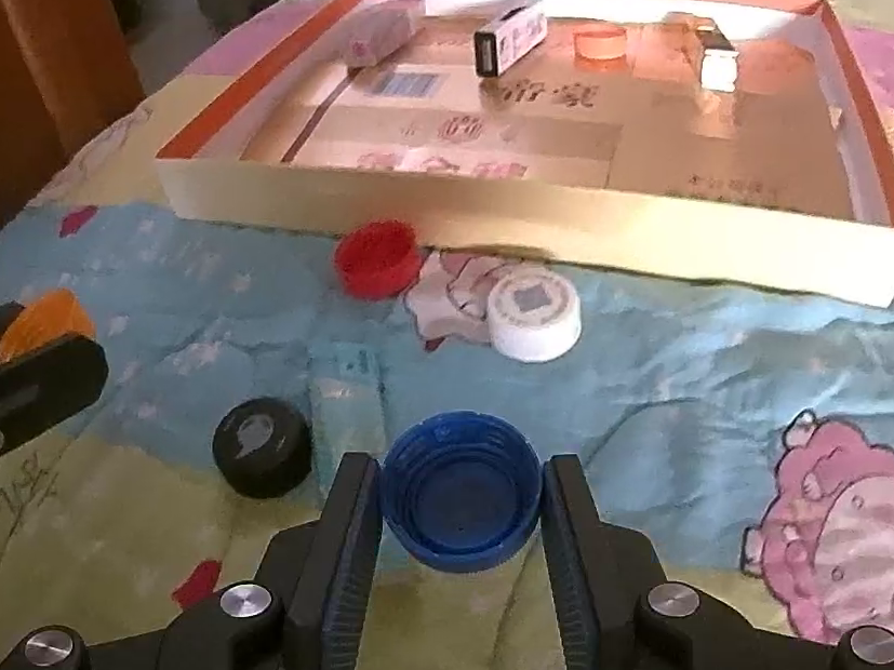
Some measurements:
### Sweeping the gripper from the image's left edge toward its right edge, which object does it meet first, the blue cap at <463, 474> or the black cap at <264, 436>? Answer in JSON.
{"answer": "the black cap"}

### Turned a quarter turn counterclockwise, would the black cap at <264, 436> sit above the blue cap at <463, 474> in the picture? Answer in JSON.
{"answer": "no"}

